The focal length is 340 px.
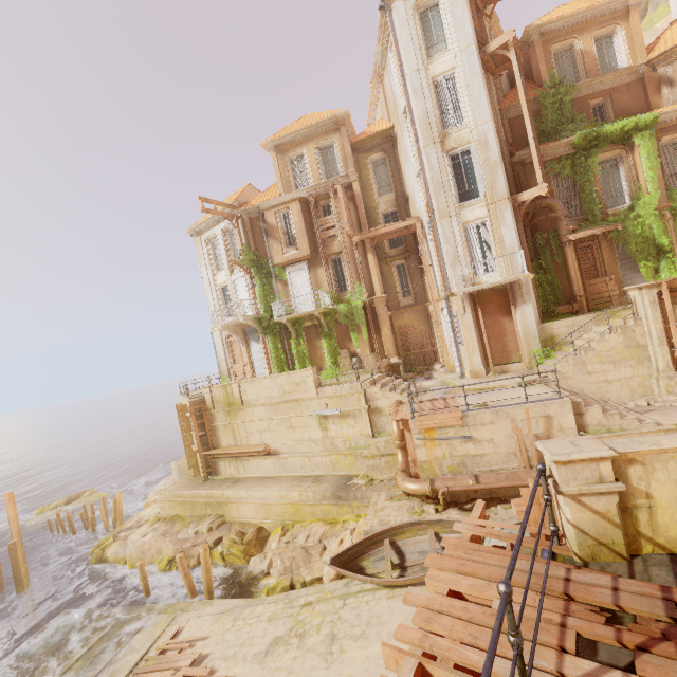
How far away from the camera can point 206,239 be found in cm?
2730

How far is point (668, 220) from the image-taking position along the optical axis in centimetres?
1711

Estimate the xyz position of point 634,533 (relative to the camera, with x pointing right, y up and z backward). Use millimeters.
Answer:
(3190, -2106, -3652)

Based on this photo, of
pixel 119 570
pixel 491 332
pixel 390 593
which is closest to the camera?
pixel 390 593

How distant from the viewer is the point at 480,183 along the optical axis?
17.0 metres

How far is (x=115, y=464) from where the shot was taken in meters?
47.7

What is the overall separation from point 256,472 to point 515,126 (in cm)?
2597

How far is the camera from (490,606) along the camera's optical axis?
348 centimetres

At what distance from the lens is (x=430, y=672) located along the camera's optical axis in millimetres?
2877

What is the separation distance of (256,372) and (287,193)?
13.3 m

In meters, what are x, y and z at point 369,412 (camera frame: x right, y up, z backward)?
(1.58, -3.71, -17.09)

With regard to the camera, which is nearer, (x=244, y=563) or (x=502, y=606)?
(x=502, y=606)

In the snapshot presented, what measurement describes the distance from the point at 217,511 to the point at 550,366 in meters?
18.6

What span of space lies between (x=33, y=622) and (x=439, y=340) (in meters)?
26.7

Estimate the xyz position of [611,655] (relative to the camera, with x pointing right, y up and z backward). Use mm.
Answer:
(2198, -2546, -2721)

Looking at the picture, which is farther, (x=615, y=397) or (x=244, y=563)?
(x=244, y=563)

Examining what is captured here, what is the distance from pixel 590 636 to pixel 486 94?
2050cm

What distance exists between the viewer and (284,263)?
2377 centimetres

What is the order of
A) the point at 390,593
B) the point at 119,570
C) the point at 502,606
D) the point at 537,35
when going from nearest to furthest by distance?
the point at 502,606
the point at 390,593
the point at 119,570
the point at 537,35

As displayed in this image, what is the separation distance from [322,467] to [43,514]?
28.4 m

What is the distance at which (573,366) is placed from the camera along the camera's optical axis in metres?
14.0

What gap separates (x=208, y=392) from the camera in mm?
21234

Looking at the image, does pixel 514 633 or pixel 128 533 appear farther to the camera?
pixel 128 533
